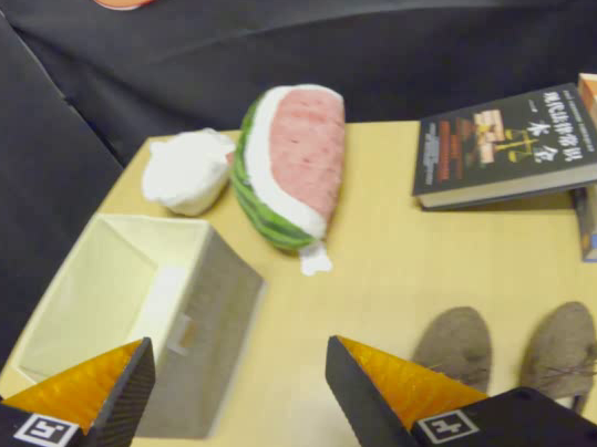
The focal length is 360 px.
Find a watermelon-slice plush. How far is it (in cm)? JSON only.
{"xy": [289, 153], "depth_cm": 44.5}
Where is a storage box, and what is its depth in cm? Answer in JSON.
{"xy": [156, 282], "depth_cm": 51.9}
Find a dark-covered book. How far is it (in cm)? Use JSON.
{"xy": [511, 147], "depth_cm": 35.2}
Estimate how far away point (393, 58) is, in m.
0.59
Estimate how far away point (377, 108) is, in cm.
68.6
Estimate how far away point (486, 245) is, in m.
0.37
